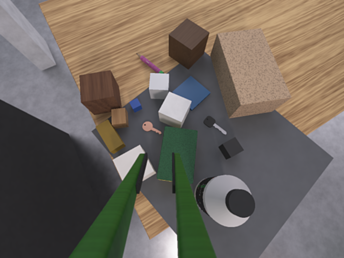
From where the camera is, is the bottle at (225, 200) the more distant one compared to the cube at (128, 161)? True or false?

False

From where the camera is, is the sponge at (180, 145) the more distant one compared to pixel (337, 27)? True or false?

False

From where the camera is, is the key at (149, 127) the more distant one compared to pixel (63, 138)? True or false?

False

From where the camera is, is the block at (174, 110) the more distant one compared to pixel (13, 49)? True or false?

False

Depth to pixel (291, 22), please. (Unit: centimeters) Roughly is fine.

It's 48 cm away.

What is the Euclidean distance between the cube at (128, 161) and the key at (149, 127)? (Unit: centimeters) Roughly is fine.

10 cm or so.

